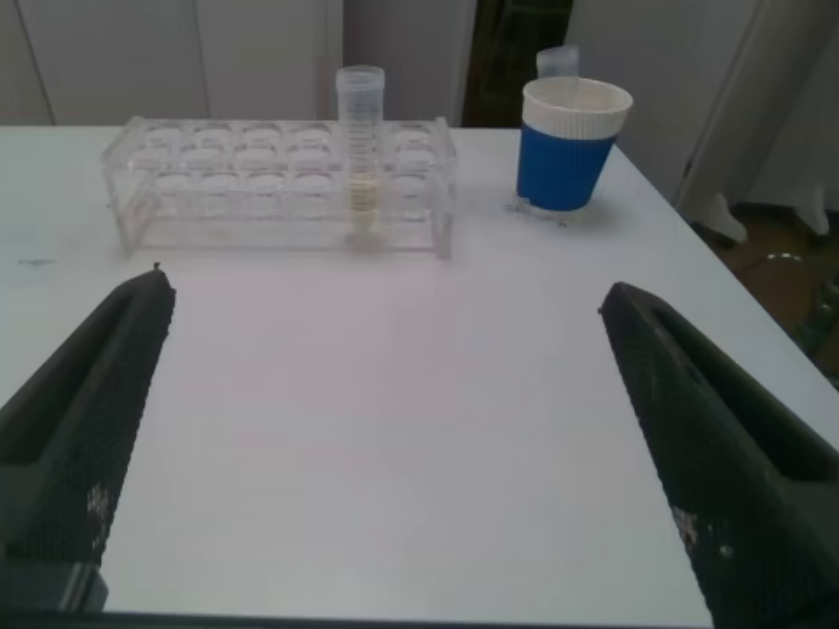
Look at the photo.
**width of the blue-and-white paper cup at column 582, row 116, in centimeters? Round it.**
That'd be about 6 centimeters.

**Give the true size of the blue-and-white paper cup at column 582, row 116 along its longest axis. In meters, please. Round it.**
0.11 meters, roughly.

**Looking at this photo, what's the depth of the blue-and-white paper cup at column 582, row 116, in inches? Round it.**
Approximately 16 inches.

